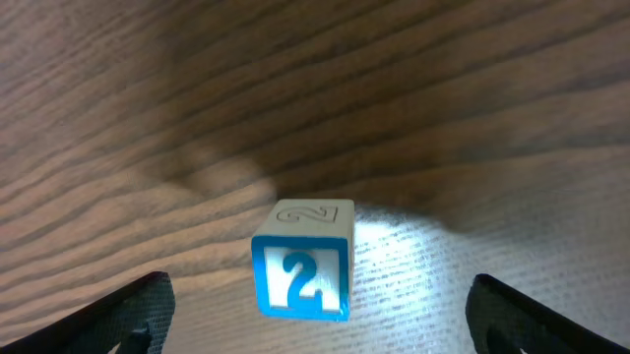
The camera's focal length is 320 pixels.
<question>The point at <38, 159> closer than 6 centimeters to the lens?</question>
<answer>no</answer>
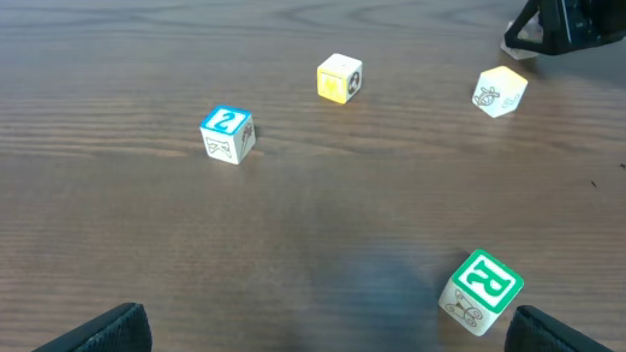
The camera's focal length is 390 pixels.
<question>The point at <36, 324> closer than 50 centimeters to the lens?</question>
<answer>yes</answer>
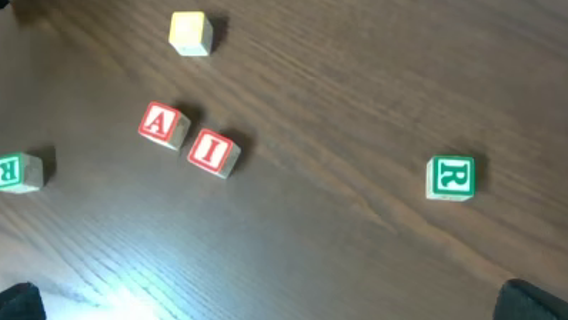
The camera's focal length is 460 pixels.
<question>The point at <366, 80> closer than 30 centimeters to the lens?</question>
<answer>no</answer>
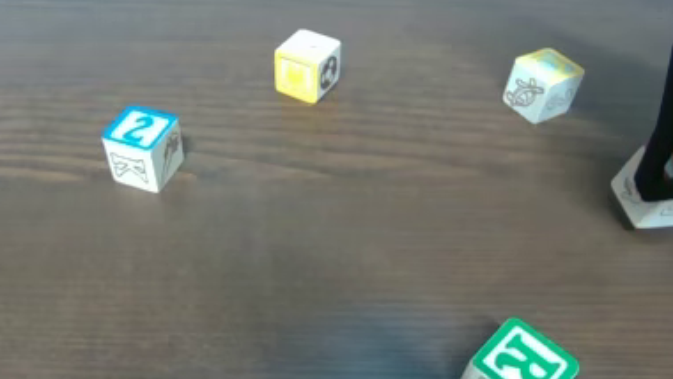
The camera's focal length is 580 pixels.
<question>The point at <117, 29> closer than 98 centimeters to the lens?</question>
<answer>yes</answer>
